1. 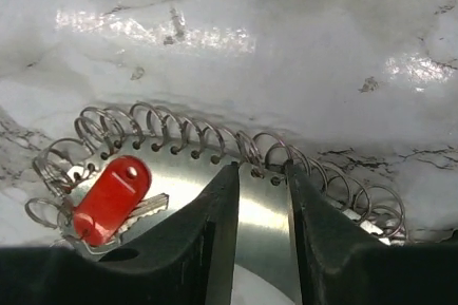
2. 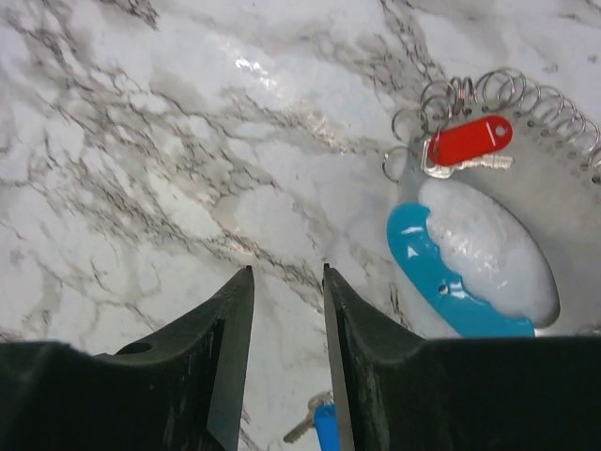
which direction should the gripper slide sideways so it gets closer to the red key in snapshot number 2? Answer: Right
